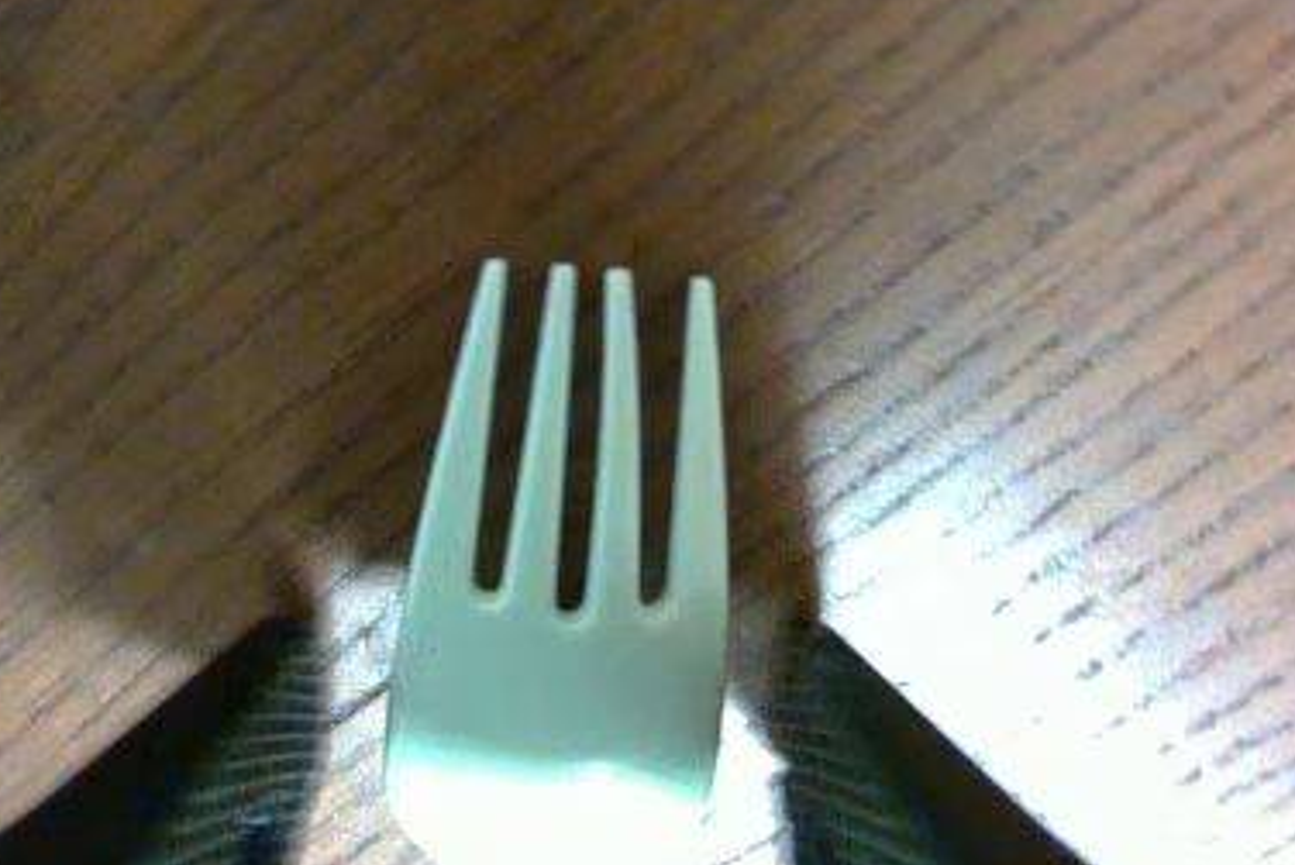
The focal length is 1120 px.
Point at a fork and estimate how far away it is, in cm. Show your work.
Position in the image: (556, 701)
Edges: (408, 586), (724, 608)
Size in the image = sqrt((724 - 408)^2 + (608 - 586)^2) = 317 px
Real size: about 2.3 cm
Distance from the camera = focal length * real size / size in the image = 1120 * 2.3 / 317 = 8.1 cm
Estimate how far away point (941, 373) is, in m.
0.085
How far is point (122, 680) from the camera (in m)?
0.097
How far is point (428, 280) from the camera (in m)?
0.083
